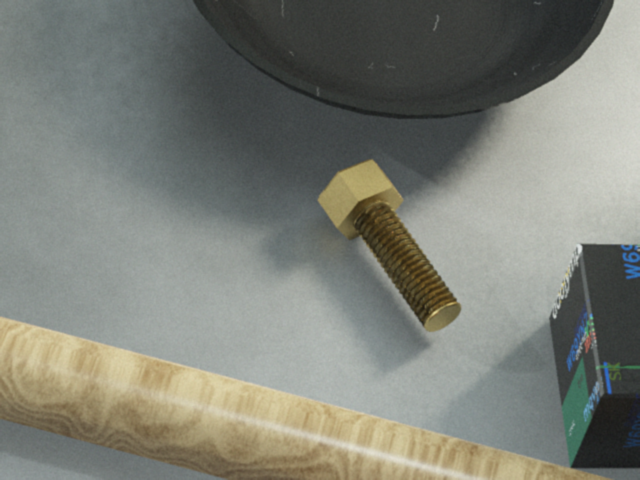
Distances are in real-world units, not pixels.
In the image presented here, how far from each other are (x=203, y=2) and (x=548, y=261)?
0.120m

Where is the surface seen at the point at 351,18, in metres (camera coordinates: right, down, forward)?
(0.009, -0.065, 0.687)

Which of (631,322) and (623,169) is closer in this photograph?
(631,322)

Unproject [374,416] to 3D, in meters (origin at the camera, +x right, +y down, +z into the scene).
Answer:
(0.014, 0.045, 0.592)

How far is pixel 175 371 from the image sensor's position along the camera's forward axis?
0.586 meters

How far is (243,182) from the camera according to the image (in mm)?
652

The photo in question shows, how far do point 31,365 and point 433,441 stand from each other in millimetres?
102

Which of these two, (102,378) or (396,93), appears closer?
(102,378)

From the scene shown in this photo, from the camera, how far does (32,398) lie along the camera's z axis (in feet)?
1.907

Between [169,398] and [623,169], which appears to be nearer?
[169,398]

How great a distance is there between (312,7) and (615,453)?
167 mm

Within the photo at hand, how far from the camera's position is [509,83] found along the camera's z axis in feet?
2.180

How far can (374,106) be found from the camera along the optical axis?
63.6 centimetres

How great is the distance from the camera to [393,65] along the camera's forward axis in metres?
0.678

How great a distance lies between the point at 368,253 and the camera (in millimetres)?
644

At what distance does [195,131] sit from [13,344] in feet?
0.343

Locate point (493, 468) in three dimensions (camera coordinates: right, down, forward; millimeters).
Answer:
(43, 57, 580)

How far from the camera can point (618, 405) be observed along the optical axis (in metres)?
0.586

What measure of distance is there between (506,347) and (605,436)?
0.045m

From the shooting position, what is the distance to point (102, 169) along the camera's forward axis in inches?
25.55

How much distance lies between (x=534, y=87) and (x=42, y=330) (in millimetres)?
155
